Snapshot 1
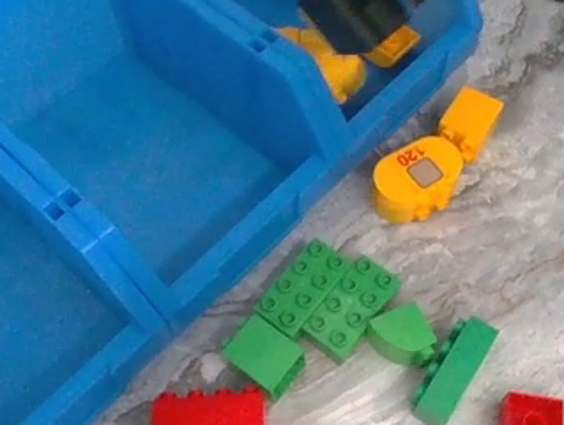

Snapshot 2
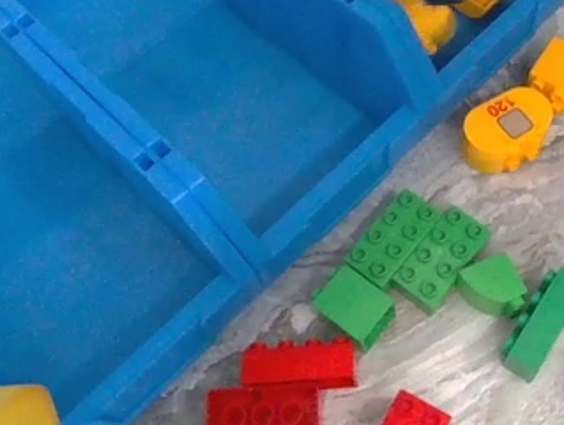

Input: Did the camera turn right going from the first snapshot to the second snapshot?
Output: no
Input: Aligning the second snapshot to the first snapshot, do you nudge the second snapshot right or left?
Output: left
